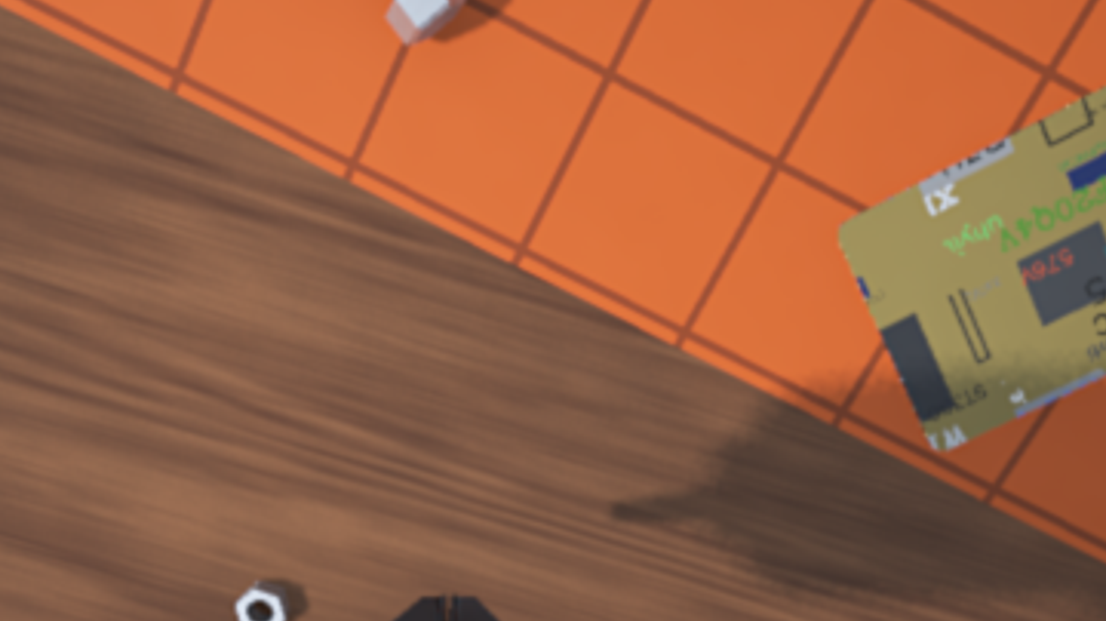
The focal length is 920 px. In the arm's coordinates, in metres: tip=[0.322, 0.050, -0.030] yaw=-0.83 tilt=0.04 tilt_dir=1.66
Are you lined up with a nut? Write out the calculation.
Nut: pixel (259, 619)
Where the gripper would land: (464, 525)
Error right in the picture ≈ -0.046 m
Error up in the picture ≈ -0.022 m
Picture right, in the arm's axes = (cos(yaw), sin(yaw)) = (cos(-0.83), sin(-0.83)) = (0.675, -0.738)
Picture up, in the arm's axes = (-sin(yaw), cos(yaw)) = (0.738, 0.675)
Move = error right · picture right + error up · picture up = -0.046 · (0.675, -0.738) + (-0.022) · (0.738, 0.675) = (-0.047, 0.019) m
Goal = tip + move = (0.322, 0.050) + (-0.047, 0.019) = (0.275, 0.069) m
Distance to move = √((-0.047)² + 0.019²) = 0.051 m
Lined up (within 0.02 m)? 0.051 ≥ 0.02, so no
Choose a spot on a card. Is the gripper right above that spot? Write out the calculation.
Card: pixel (1092, 235)
Where the gripper would land: (464, 525)
Error right in the picture ≈ 0.126 m
Error up in the picture ≈ 0.064 m
Picture right, in the arm's axes = (cos(yaw), sin(yaw)) = (cos(-0.83), sin(-0.83)) = (0.675, -0.738)
Picture up, in the arm's axes = (-sin(yaw), cos(yaw)) = (0.738, 0.675)
Move = error right · picture right + error up · picture up = 0.126 · (0.675, -0.738) + 0.064 · (0.738, 0.675) = (0.132, -0.050) m
Goal = tip + move = (0.322, 0.050) + (0.132, -0.050) = (0.454, 0.000) m
Distance to move = √(0.132² + (-0.050)²) = 0.141 m
Lined up (within 0.02 m)? 0.141 ≥ 0.02, so no
